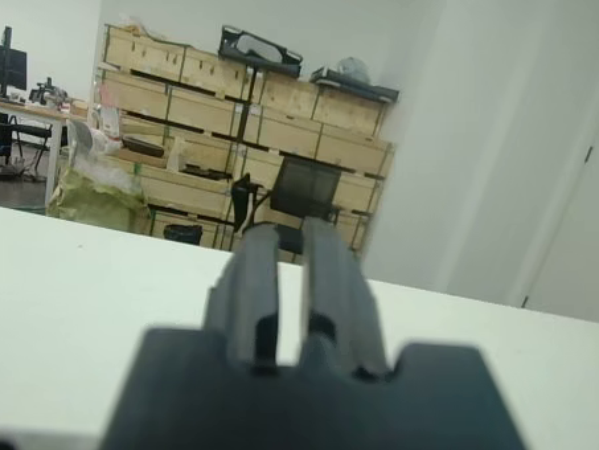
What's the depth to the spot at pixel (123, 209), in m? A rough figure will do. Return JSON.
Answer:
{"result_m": 2.2}
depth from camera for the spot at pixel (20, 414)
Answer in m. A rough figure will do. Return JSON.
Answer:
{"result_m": 0.2}
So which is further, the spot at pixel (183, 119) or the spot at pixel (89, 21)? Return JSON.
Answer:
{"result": "spot at pixel (89, 21)"}
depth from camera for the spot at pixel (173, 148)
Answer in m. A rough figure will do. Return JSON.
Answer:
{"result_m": 2.5}
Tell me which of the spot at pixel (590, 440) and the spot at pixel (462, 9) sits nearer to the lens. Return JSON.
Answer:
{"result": "spot at pixel (590, 440)"}
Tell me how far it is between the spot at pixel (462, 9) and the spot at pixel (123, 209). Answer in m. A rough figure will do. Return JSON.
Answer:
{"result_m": 2.2}
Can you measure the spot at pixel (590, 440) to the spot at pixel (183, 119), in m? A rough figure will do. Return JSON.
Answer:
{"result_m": 2.6}
